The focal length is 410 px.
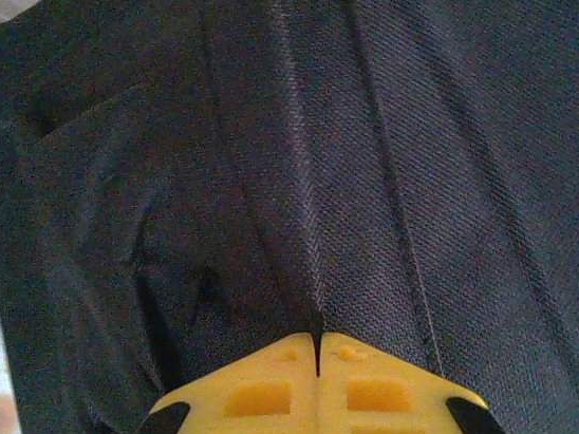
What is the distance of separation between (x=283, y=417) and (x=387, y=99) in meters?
0.08

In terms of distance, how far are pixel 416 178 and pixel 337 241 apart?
1.02 inches

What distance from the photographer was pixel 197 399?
0.07 meters

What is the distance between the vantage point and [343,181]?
0.11m

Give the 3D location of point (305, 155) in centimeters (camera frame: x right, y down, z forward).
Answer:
(0.4, -1.6, 10.7)

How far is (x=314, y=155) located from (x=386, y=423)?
67mm

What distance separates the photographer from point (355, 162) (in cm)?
10.6

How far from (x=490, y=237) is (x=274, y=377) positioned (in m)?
0.07

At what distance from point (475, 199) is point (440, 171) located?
0.038ft

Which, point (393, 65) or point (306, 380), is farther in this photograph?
point (393, 65)

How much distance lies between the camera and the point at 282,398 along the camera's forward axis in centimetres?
7.2

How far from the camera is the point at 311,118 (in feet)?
0.35

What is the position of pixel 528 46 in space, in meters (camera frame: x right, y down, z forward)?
(0.064, -0.046, 0.105)

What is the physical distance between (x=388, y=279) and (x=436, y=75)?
54 millimetres

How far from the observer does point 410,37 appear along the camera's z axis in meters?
0.10

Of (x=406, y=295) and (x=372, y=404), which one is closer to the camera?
(x=372, y=404)

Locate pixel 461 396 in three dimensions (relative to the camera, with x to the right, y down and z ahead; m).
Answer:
(0.027, 0.028, 0.064)

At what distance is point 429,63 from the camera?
10.2cm

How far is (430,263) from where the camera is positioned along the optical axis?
10.4 centimetres

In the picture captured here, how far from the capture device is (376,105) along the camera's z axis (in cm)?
10.4
